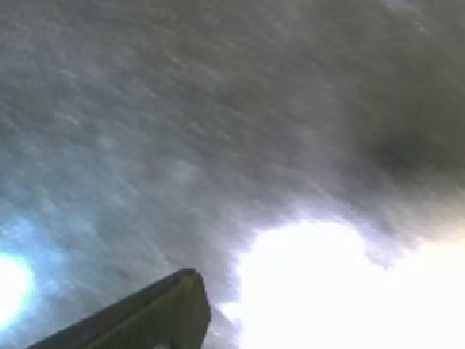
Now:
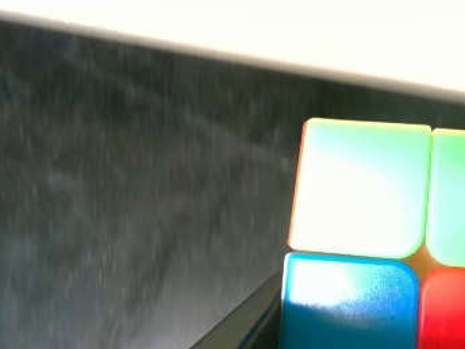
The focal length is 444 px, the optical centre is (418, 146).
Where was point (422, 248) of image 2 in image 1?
out of view
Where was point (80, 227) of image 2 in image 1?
[427, 42]
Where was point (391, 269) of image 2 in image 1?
out of view
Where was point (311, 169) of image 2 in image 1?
moved
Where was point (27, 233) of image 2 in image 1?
[382, 53]
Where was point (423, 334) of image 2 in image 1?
out of view
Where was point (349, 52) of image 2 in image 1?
out of view
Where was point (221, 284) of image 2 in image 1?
out of view
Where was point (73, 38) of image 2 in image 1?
out of view
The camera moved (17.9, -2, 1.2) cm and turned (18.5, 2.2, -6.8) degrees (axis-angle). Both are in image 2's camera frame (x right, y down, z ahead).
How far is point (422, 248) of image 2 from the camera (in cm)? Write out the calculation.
Same point in image 1: out of view, so can't triangulate
Depth by eye ≈ 8.1 cm
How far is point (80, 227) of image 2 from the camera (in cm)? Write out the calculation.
Same point in image 1: (427, 42)
Lens distortion: small
With the camera's turn undone = (427, 42) rotated by (-18.5, -2.2, 6.8) degrees = (413, 188)
Disparity in x = 413 − 80 = 333 px
Pixels from centre = 413 − 418 = -5 px
Depth = (focal length × move right − pixels from centre × move ahead) / disparity = (444 × 17.9 − (-5) × 1.2) / 333 = (7947.6 − (-6)) / 333 = 7953.6 / 333 = 23.9 cm
